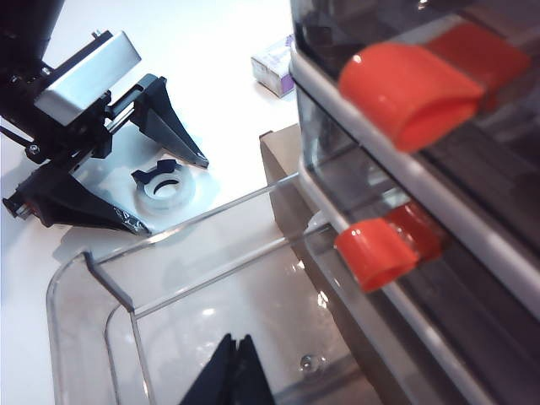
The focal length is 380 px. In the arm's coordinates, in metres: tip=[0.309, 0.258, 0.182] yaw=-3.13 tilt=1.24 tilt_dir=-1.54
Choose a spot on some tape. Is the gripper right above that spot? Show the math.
Tape: at (164, 191)
Spot straight below the gripper: below the picture
Error right in the picture ~ -0.104 m
Error up in the picture ~ 0.192 m
Picture right, in the arm's axes = (cos(yaw), sin(yaw)) = (cos(-3.13), sin(-3.13)) = (-1.000, -0.012)
Picture up, in the arm's axes = (-sin(yaw), cos(yaw)) = (0.012, -1.000)
Move = error right * picture right + error up * picture up = -0.104 * (-1.000, -0.012) + 0.192 * (0.012, -1.000) = (0.106, -0.191) m
Target = tip + move = (0.309, 0.258) + (0.106, -0.191) = (0.415, 0.067) m
Length of the move = sqrt(0.106**2 + (-0.191)**2) = 0.218 m
Lined up (within 0.02 m)? 0.218 >= 0.02, so no
